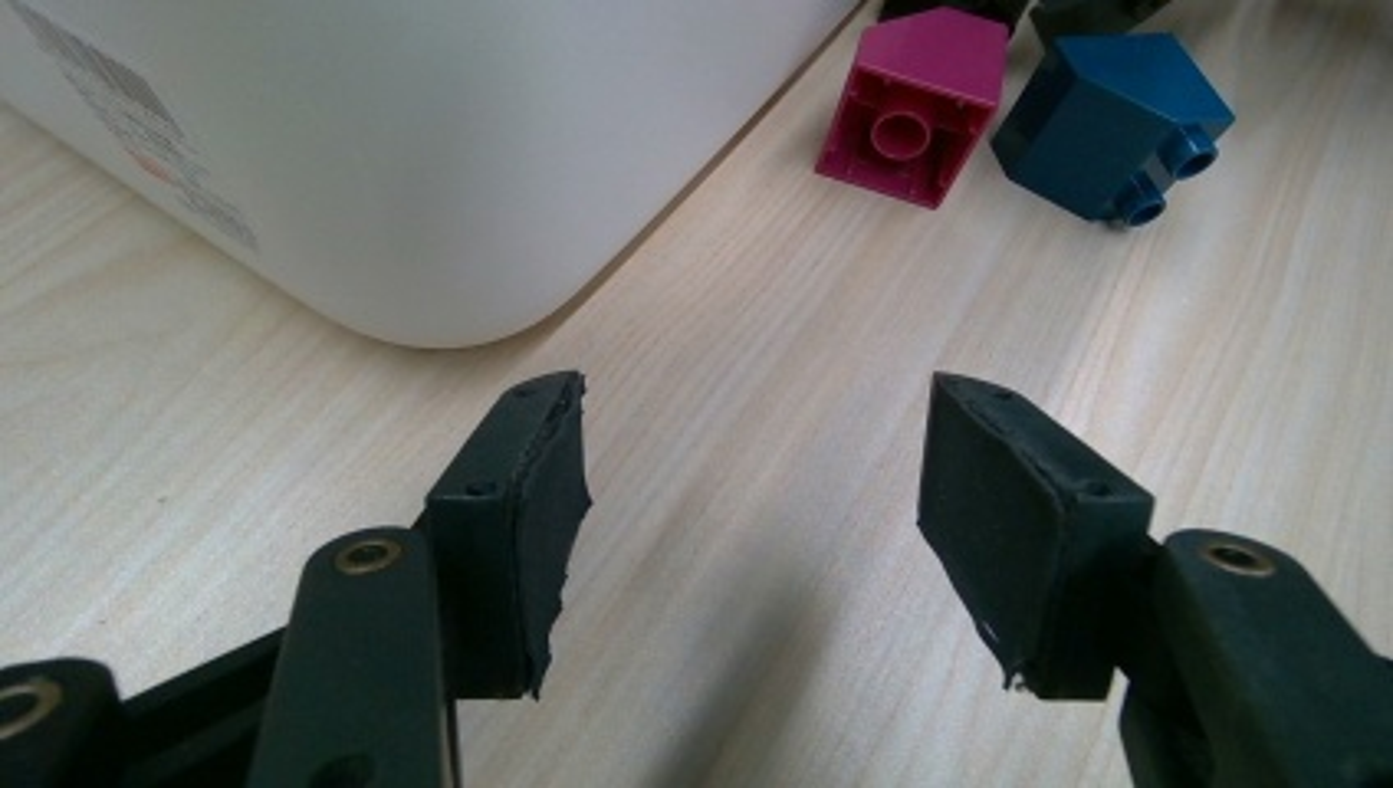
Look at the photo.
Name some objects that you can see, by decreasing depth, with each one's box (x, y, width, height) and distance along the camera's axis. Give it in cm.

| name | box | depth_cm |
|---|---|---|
| blue toy block | [992, 33, 243, 194] | 16.3 |
| magenta toy block | [815, 7, 194, 200] | 14.8 |

